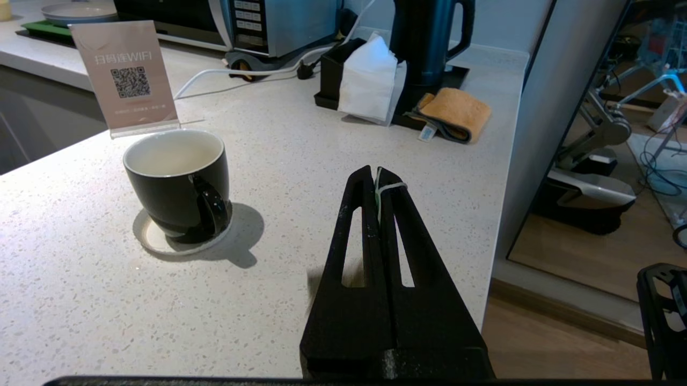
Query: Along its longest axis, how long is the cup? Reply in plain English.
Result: Estimated 117 millimeters.
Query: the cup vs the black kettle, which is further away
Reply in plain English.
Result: The black kettle.
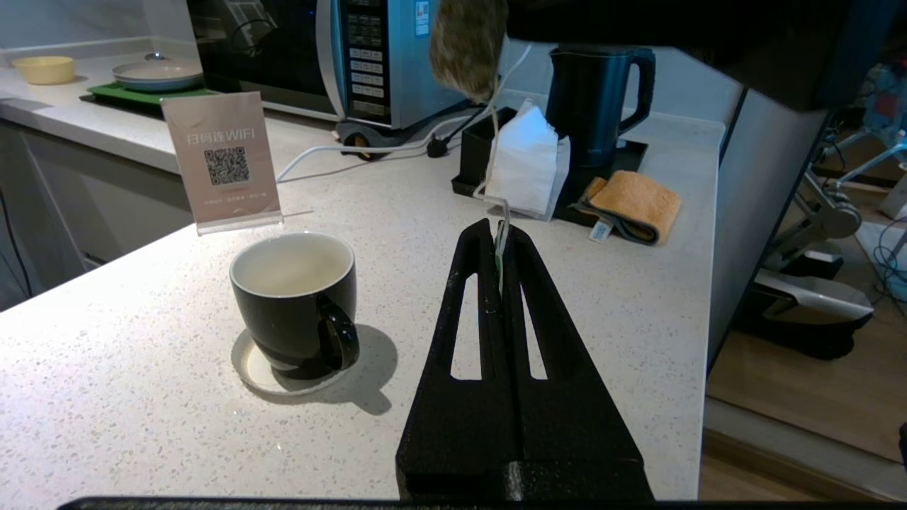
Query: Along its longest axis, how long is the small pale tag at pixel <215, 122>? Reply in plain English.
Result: Estimated 157 millimeters.
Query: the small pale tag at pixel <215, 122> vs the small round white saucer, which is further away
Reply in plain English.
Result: The small pale tag.
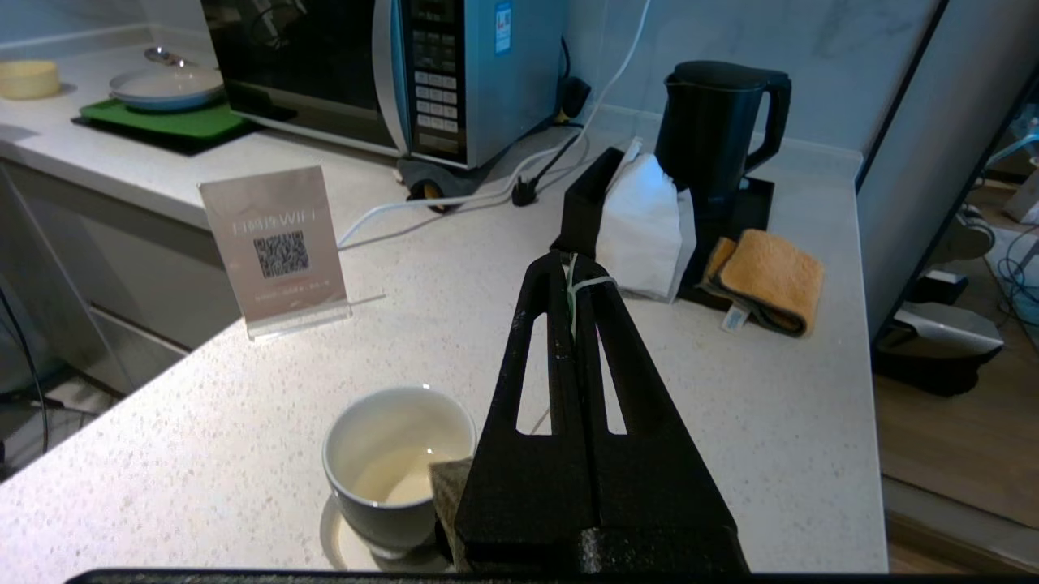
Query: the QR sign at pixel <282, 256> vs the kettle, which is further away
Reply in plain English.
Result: The kettle.
